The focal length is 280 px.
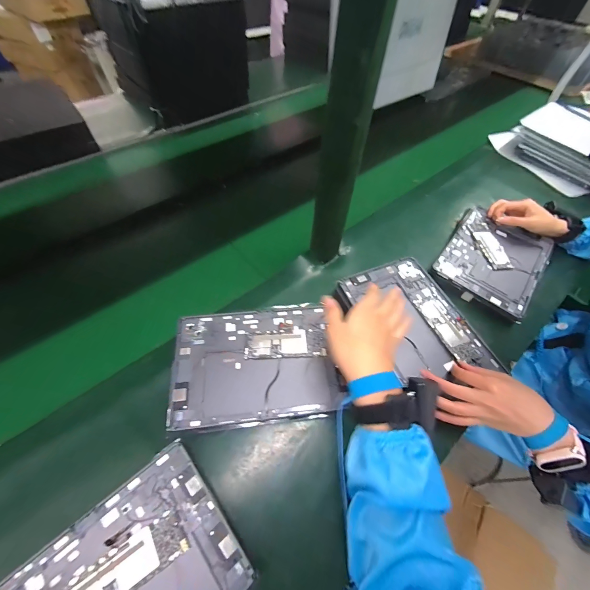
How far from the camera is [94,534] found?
300 mm

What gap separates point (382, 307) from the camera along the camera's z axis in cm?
39.0

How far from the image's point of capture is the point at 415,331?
18.10 inches

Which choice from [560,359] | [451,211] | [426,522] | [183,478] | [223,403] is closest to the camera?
[426,522]

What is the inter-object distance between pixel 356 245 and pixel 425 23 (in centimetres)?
59.5

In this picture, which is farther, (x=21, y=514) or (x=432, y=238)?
(x=432, y=238)

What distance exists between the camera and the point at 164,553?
0.965 ft

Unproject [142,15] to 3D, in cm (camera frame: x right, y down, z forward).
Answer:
(-36.6, -66.9, 65.0)

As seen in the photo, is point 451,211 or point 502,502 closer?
point 451,211

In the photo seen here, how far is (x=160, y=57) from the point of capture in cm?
73.5

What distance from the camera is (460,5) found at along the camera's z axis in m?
1.33

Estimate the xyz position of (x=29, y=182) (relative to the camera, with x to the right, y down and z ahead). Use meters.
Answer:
(-0.804, -0.339, 0.821)

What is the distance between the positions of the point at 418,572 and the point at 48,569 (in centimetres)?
37.1

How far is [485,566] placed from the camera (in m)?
0.60

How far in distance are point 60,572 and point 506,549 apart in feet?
2.64

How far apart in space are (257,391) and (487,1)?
6.820 ft

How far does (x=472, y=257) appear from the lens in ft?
1.78

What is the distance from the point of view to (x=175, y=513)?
31.4cm

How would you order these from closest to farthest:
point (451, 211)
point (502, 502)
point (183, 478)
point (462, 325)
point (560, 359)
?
point (183, 478) < point (462, 325) < point (560, 359) < point (451, 211) < point (502, 502)

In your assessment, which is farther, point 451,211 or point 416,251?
point 451,211

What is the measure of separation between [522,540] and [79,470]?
88.6 centimetres

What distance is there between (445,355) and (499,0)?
6.300 feet

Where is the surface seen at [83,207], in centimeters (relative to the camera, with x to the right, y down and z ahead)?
(-67.9, -28.1, 87.1)
